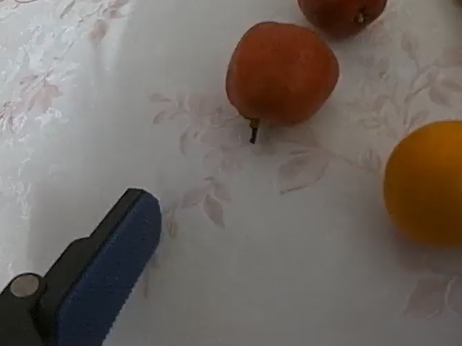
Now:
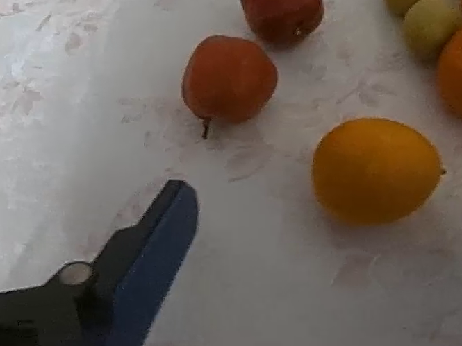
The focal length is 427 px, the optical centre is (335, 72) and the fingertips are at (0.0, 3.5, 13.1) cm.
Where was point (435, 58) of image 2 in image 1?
out of view
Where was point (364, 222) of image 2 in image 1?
[446, 243]
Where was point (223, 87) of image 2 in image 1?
[274, 82]
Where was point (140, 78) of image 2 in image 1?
[176, 72]
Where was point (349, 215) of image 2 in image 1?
[430, 236]
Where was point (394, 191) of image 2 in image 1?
out of view
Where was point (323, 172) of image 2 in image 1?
[399, 182]
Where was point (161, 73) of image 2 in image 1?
[200, 66]
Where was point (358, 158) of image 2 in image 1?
[445, 168]
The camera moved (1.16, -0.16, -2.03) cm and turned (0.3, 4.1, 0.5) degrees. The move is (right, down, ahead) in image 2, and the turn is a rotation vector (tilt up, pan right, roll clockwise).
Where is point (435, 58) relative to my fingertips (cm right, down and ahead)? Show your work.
Match in image 1: out of view, so can't triangulate
Depth by eye: about 16.2 cm
Right of the camera = (x - centre x) * depth / focal length = (435 - 335) * 16.2 / 427 = 3.8 cm
Down from the camera = (y - centre y) * depth / focal length = (58 - 72) * 16.2 / 427 = -0.5 cm
Offset = (right, down, depth) - fingertips = (3.8, -0.5, 16.2) - (0.0, 3.5, 13.1) = (3.8, -4.0, 3.1) cm
If I closed now, would that point be between the fingertips? no
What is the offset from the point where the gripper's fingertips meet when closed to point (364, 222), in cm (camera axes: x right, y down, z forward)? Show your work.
Match in image 1: (446, 243)
Lens distortion: too large to triangulate
Depth by eye: about 11.6 cm
Right of the camera: about 0.8 cm
Down from the camera: about 4.3 cm
Offset = (right, down, depth) - fingertips = (0.8, 4.3, 11.6) - (0.0, 3.5, 13.1) = (0.8, 0.8, -1.5) cm
If I closed now, would that point be between the fingertips? yes
